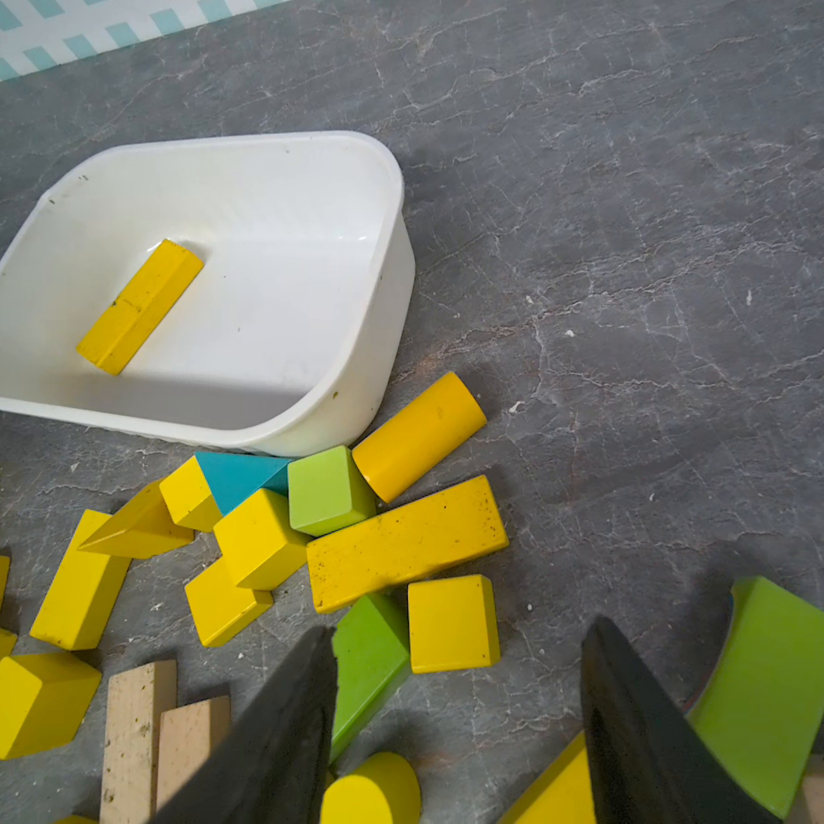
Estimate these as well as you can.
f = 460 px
How far away from the fingertips is the square yellow block near (451, 623)?
8.4 cm.
How close are the fingertips to the green block near (369, 657), distance-wise?
9.9 cm.
How far off are the gripper fingertips from the green arch?
11.8 cm.
